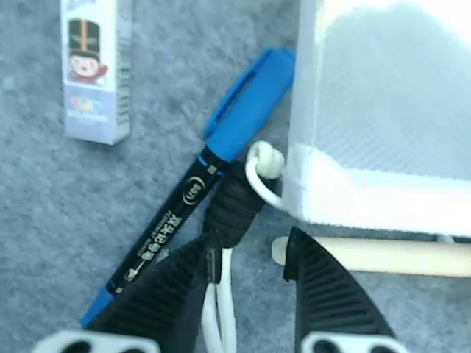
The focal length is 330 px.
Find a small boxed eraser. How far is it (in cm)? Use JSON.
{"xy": [92, 70], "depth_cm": 10.2}
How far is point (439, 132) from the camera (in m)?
0.11
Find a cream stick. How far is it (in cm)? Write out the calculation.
Pixel: (368, 254)
Opposite edges: (391, 272), (393, 240)
Size in pixels = √((393 − 391)² + (272 − 240)²) = 32 px
True size ≈ 1.2 cm
Depth = focal length × true size ÷ size in pixels = 330 × 1.2 ÷ 32 = 12.4 cm
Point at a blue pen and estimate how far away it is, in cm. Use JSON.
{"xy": [221, 169], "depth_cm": 11.5}
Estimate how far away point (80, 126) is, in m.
0.11
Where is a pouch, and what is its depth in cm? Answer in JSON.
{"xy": [383, 110], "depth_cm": 11.3}
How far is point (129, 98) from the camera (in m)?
0.12
